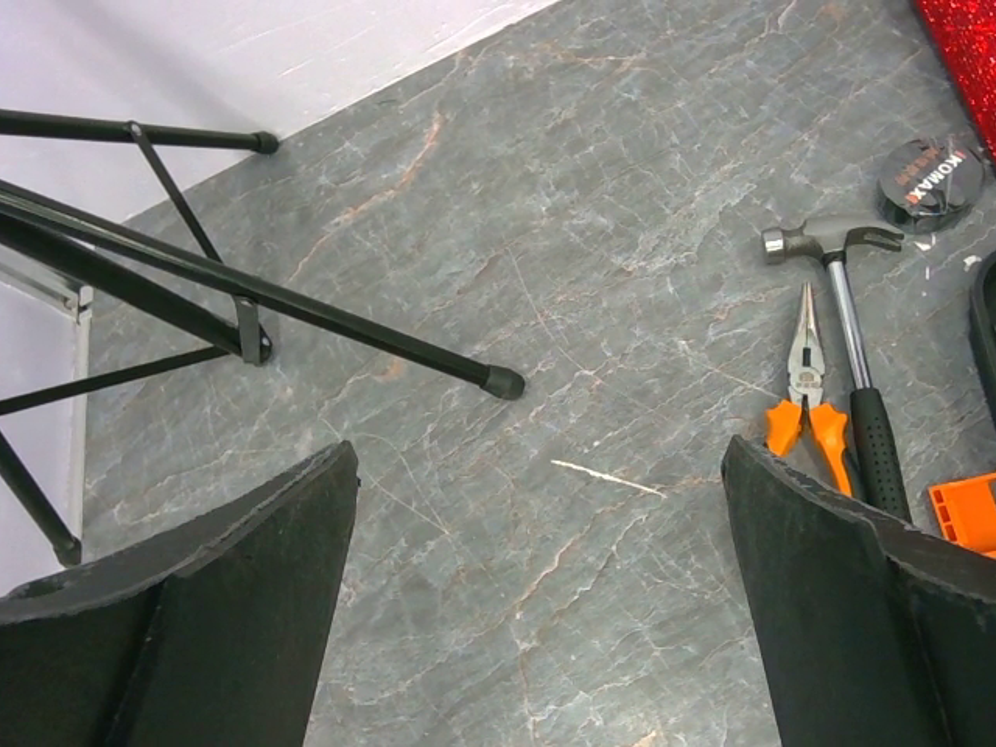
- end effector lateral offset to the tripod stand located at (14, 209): Left by 23 centimeters.
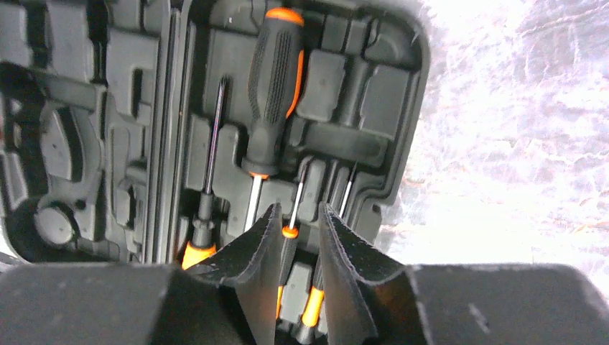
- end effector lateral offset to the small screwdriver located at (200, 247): Left by 8 centimeters.
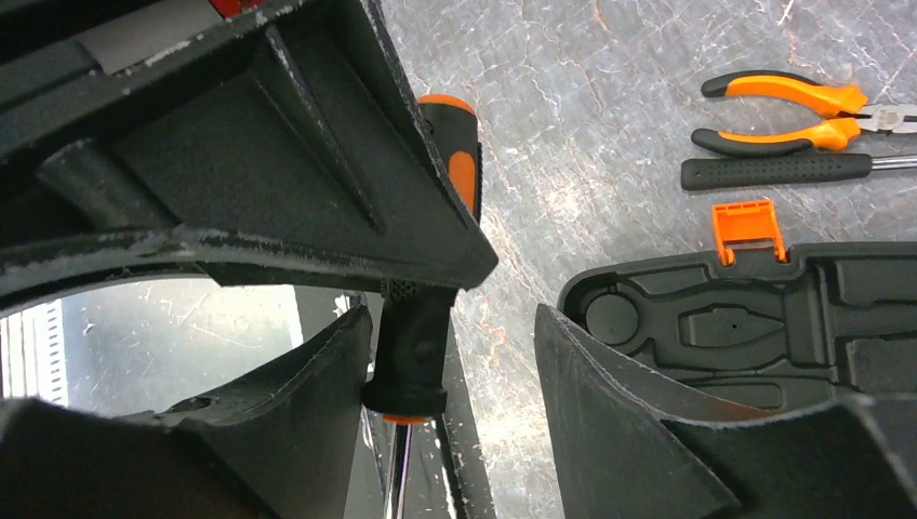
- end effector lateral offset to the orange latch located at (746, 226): Right by 20 centimeters.
